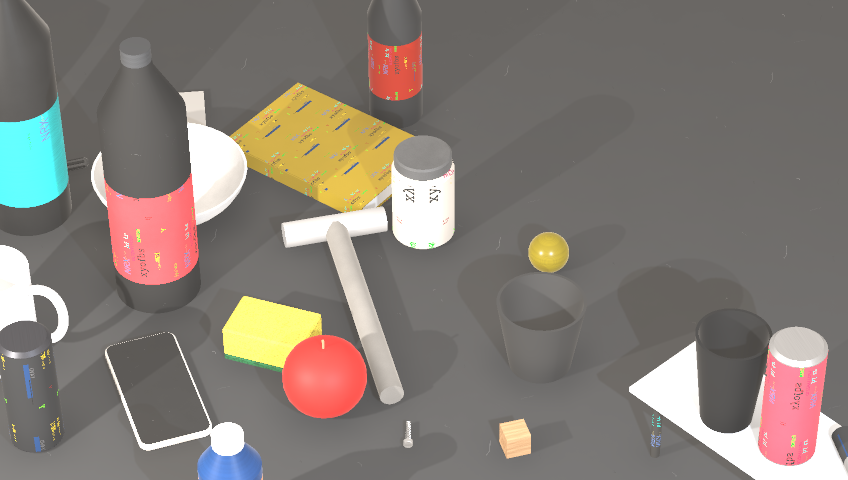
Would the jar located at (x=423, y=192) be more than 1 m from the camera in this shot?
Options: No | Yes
Yes
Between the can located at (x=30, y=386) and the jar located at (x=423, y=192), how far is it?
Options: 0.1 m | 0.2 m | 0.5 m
0.5 m
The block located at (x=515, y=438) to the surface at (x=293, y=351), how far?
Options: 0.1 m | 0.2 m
0.2 m
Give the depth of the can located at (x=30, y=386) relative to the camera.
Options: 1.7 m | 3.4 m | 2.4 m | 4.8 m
2.4 m
